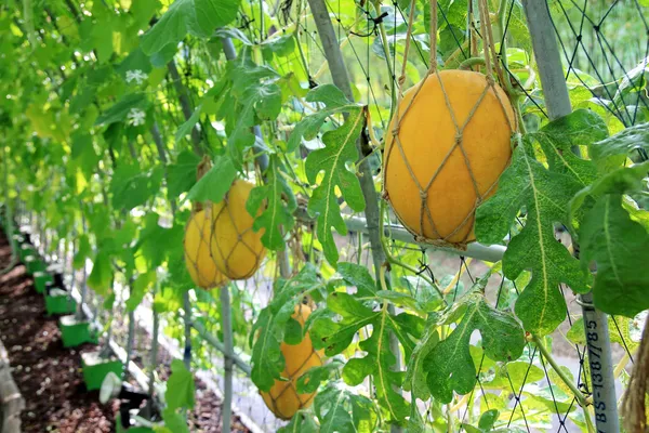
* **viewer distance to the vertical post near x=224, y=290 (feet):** 8.5
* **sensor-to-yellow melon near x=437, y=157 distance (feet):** 4.6
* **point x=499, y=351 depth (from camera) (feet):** 4.6
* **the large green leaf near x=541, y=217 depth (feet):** 4.3
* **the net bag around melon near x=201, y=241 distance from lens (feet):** 7.5
